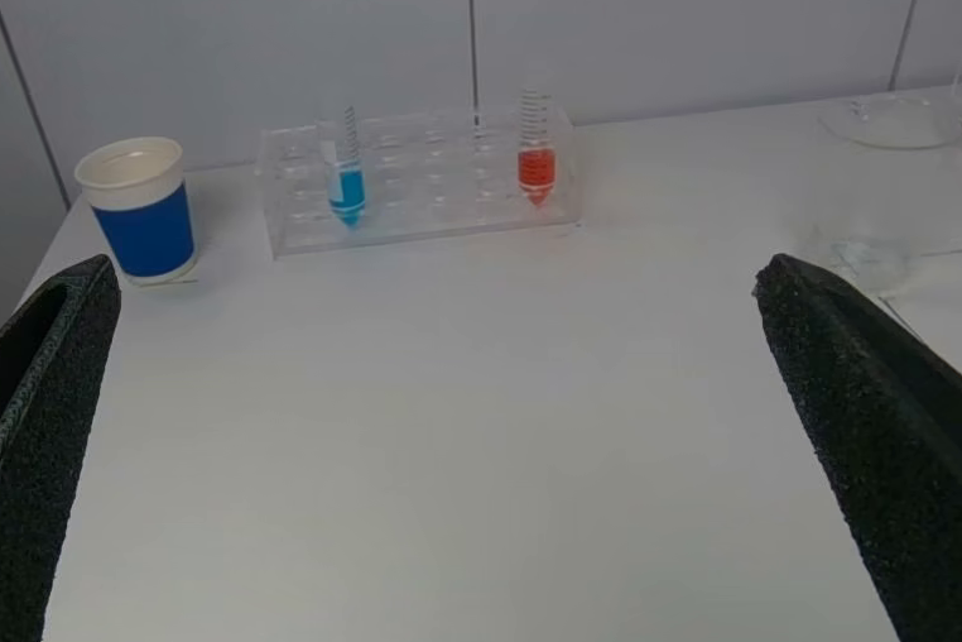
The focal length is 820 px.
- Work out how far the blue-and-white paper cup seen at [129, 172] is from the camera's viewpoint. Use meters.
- 0.627 meters
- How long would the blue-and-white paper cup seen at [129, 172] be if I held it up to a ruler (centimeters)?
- 11.0 centimeters
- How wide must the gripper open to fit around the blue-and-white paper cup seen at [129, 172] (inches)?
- 2.6 inches
